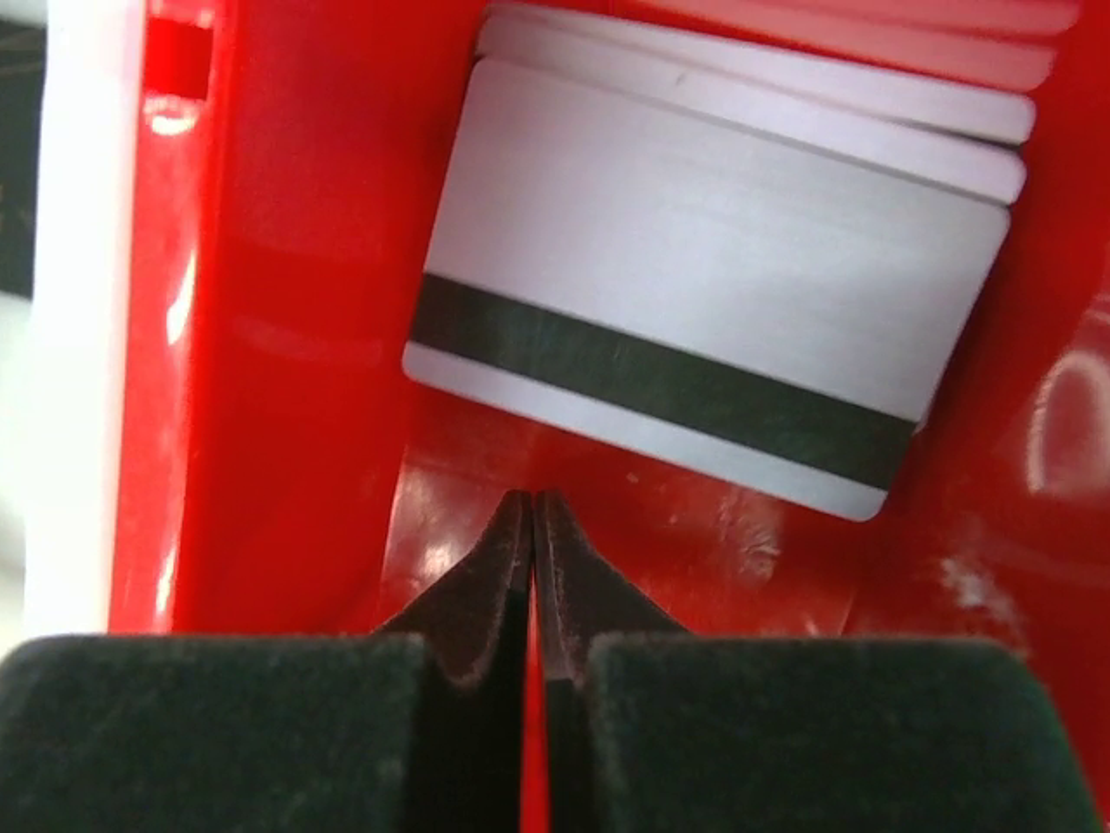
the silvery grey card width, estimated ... 5.6 centimeters
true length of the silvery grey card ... 8.9 centimeters
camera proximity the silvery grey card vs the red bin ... the red bin
